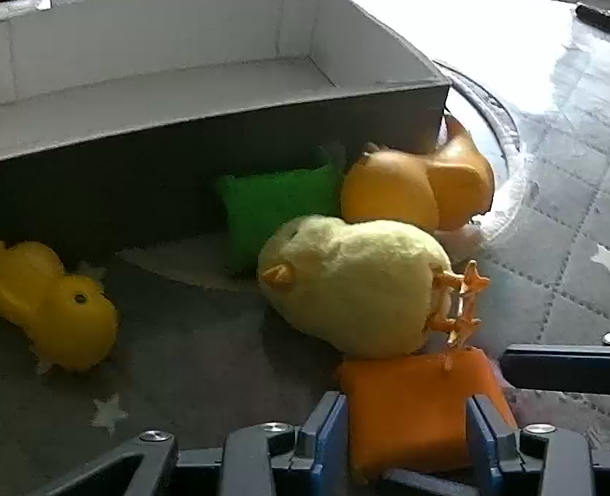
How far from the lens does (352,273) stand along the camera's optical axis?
7.45 inches

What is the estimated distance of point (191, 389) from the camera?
20.7 centimetres

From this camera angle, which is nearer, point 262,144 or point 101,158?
point 101,158

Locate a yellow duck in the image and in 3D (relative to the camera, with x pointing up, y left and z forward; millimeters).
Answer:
[53, 304], at (-20, 97, 192)

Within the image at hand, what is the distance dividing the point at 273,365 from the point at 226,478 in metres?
0.14

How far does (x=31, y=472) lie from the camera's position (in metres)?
0.18

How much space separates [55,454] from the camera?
7.17 inches

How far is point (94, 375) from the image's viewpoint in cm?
20.9

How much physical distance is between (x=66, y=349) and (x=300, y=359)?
95 mm

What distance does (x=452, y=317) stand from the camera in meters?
0.20

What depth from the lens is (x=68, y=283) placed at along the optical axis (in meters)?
0.20

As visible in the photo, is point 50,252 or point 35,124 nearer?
point 50,252

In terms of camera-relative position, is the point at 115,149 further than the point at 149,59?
No

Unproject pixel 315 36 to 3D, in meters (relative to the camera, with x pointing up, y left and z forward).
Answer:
(0.168, -0.003, 0.410)

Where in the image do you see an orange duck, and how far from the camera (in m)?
(422, 188), 0.233 m

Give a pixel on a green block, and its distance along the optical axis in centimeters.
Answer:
[276, 206], 24.2 centimeters

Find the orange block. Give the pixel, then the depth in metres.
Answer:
(415, 414), 0.179 metres

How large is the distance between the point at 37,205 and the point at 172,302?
0.08 meters

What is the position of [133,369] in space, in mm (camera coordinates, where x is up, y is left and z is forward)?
(-48, 72, 212)

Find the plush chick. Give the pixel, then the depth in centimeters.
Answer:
(356, 294), 18.9 centimeters

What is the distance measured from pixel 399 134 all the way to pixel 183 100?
0.544ft

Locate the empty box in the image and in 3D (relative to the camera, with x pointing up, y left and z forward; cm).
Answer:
(170,147), at (4.3, 5.9, 22.6)

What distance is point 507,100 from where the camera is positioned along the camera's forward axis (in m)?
0.40
